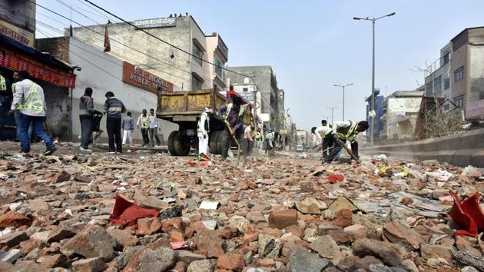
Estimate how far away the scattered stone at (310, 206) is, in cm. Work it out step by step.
Opposite edges: (294, 205), (327, 206)
Actual span: about 24.2 cm
Apparent span = sqrt((327 - 294)^2 + (206 - 205)^2) = 33 px
Focal length: about 320 px
Depth = focal length * actual span / apparent span = 320 * 24.2 / 33 = 234.7 cm
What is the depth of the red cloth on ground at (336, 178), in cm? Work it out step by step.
Opposite edges: (327, 179), (343, 176)
Actual span: about 20.7 cm
Apparent span = sqrt((343 - 327)^2 + (179 - 176)^2) = 16 px
Depth = focal length * actual span / apparent span = 320 * 20.7 / 16 = 414.0 cm
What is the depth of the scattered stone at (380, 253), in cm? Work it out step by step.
Opposite edges: (352, 244), (402, 260)
Actual span: about 26.2 cm
Apparent span = sqrt((402 - 352)^2 + (260 - 244)^2) = 52 px
Depth = focal length * actual span / apparent span = 320 * 26.2 / 52 = 161.2 cm
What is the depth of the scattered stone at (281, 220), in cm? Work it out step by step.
Opposite edges: (268, 222), (298, 215)
Actual span: about 19.7 cm
Apparent span = sqrt((298 - 268)^2 + (222 - 215)^2) = 31 px
Depth = focal length * actual span / apparent span = 320 * 19.7 / 31 = 203.4 cm
